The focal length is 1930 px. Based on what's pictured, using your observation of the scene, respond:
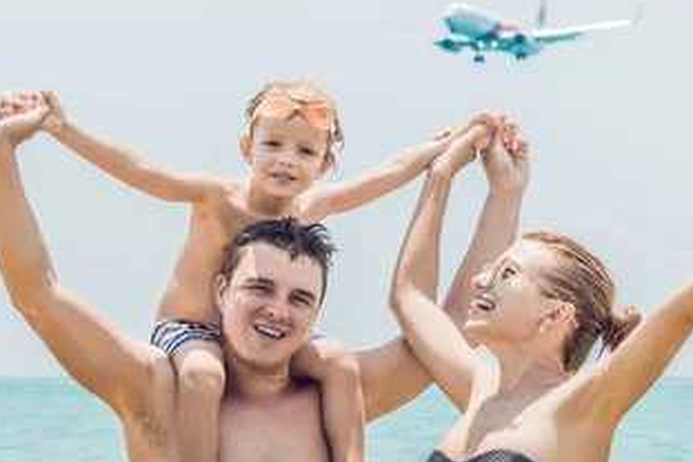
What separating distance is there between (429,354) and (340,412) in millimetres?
476

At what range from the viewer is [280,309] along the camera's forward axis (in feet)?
21.4

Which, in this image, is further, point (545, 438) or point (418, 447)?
point (418, 447)

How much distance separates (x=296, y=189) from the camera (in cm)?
703

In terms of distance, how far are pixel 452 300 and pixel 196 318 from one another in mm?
1013

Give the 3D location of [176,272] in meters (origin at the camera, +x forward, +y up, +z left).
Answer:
(7.22, -0.15, 0.63)

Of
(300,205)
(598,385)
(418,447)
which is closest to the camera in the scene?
(598,385)

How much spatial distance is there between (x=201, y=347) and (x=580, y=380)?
1319 mm

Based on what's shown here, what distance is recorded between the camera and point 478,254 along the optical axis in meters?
7.39

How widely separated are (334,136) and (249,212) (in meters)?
0.42

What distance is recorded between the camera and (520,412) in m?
6.52

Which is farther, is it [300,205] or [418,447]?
[418,447]

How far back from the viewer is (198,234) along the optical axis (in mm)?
7222

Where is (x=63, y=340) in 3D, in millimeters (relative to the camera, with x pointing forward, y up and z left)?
(6619, -375, 965)

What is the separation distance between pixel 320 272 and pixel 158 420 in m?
0.76

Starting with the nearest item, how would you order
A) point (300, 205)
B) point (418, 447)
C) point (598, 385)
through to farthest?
point (598, 385), point (300, 205), point (418, 447)

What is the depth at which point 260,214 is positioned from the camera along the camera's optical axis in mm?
7182

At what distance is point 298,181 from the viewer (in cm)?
700

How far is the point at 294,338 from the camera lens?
21.7 feet

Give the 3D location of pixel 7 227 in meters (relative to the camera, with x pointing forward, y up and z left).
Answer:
(6.44, 0.01, 1.12)

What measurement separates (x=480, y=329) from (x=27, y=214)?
5.16 feet

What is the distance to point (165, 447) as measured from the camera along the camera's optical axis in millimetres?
6684

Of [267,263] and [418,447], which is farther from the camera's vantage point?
[418,447]
